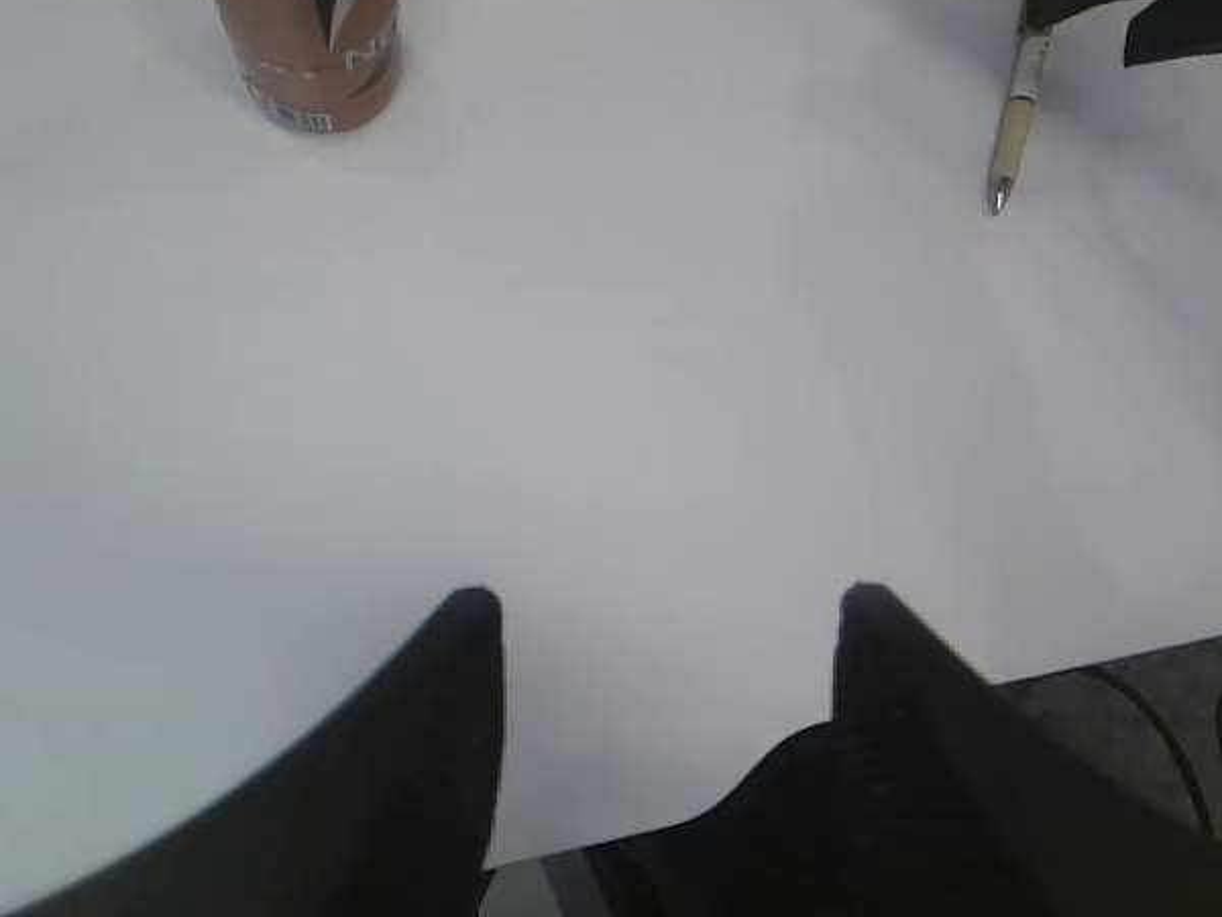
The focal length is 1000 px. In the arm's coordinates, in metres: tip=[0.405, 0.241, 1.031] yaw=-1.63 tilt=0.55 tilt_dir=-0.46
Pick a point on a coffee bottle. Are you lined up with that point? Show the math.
Coffee bottle: pixel (306, 5)
Where the gripper would land: (496, 567)
Offset right in the picture ≈ -0.067 m
Offset up in the picture ≈ 0.166 m
Picture right, in the arm's axes = (cos(yaw), sin(yaw)) = (cos(-1.63), sin(-1.63)) = (-0.059, -0.998)
Picture up, in the arm's axes = (-sin(yaw), cos(yaw)) = (0.998, -0.059)
Move = offset right × picture right + offset up × picture up = -0.067 × (-0.059, -0.998) + 0.166 × (0.998, -0.059) = (0.170, 0.057) m
New position = tip + move = (0.405, 0.241) + (0.170, 0.057) = (0.575, 0.298) m
Length of the move = √(0.170² + 0.057²) = 0.179 m
Lined up (within 0.02 m)? 0.179 ≥ 0.02, so no
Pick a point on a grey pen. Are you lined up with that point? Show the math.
Grey pen: pixel (1033, 41)
Where the gripper would land: (496, 567)
Offset right in the picture ≈ 0.236 m
Offset up in the picture ≈ 0.237 m
Picture right, in the arm's axes = (cos(yaw), sin(yaw)) = (cos(-1.63), sin(-1.63)) = (-0.059, -0.998)
Picture up, in the arm's axes = (-sin(yaw), cos(yaw)) = (0.998, -0.059)
Move = offset right × picture right + offset up × picture up = 0.236 × (-0.059, -0.998) + 0.237 × (0.998, -0.059) = (0.223, -0.250) m
New position = tip + move = (0.405, 0.241) + (0.223, -0.250) = (0.628, -0.009) m
Length of the move = √(0.223² + (-0.250)²) = 0.335 m
Lined up (within 0.02 m)? 0.335 ≥ 0.02, so no
